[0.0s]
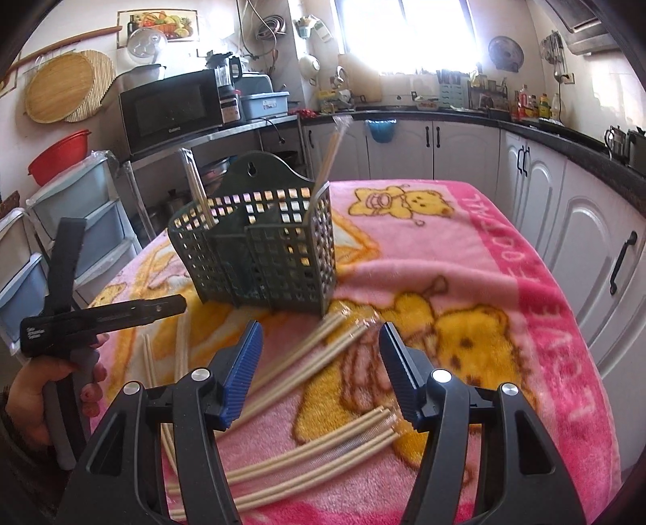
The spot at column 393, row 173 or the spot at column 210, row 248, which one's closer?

The spot at column 210, row 248

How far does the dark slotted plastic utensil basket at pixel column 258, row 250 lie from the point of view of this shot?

About 22.6 centimeters

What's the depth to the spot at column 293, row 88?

About 154.3 centimeters

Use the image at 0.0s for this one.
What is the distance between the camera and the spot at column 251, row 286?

About 27.0 centimeters

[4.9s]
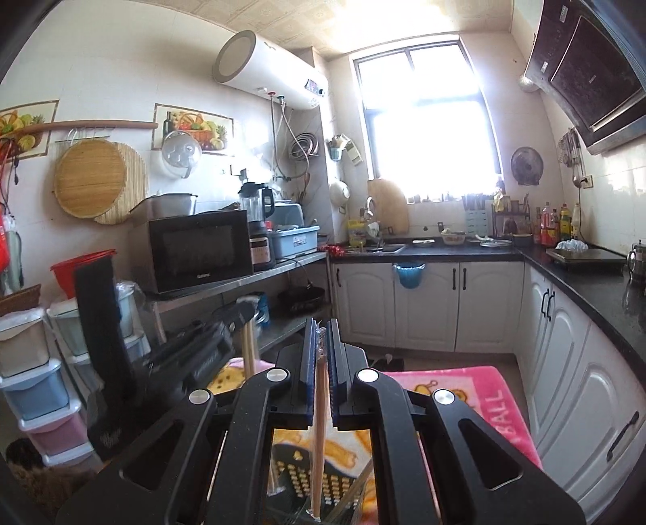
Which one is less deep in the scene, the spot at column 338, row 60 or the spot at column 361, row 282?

The spot at column 361, row 282

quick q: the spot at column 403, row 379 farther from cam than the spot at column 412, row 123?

No

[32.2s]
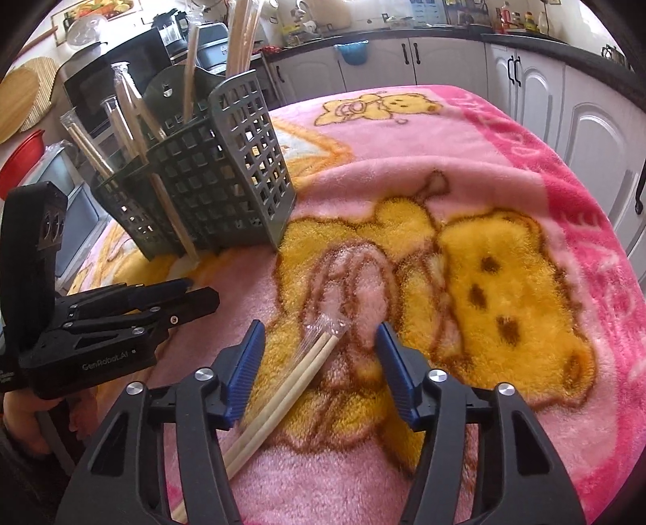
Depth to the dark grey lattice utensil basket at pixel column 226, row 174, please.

About 13.7 centimeters

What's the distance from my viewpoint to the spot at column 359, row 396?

About 10.4 centimeters

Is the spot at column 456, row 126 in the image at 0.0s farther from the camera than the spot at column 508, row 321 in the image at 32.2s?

Yes

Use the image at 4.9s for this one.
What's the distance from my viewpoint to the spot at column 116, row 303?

About 10.3 centimeters

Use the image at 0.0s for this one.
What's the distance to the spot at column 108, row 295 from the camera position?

About 35.6 centimeters

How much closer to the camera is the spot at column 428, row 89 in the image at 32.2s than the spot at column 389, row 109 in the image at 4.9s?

147.8 centimeters

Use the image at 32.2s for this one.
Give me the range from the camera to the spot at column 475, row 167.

About 16.2 centimeters

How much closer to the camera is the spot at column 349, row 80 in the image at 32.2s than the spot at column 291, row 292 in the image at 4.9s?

57.4 centimeters

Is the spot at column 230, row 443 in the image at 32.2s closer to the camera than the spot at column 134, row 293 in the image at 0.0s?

Yes

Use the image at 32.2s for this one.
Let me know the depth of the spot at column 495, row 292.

About 11.4 centimeters

